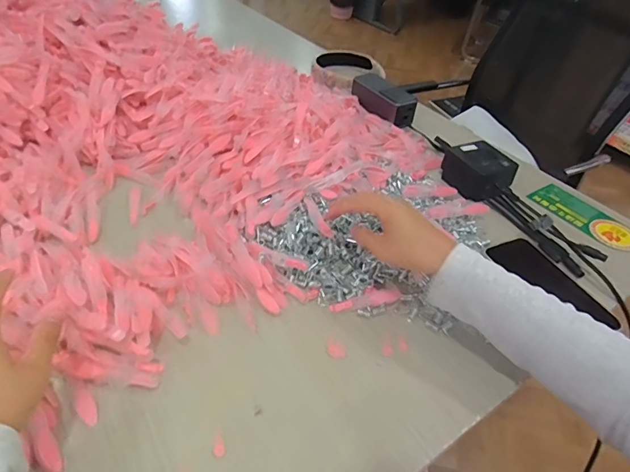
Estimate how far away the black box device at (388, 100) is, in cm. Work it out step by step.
Edge pixels: (352, 82), (414, 115)
Physical size: about 12.6 cm
Size in the image = sqrt((414 - 352)^2 + (115 - 82)^2) = 70 px
Focal length: about 420 px
Depth = focal length * physical size / size in the image = 420 * 12.6 / 70 = 75.6 cm
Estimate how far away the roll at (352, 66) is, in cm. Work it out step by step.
Edge pixels: (311, 67), (385, 73)
Physical size: about 15.6 cm
Size in the image = sqrt((385 - 311)^2 + (73 - 67)^2) = 74 px
Depth = focal length * physical size / size in the image = 420 * 15.6 / 74 = 88.5 cm
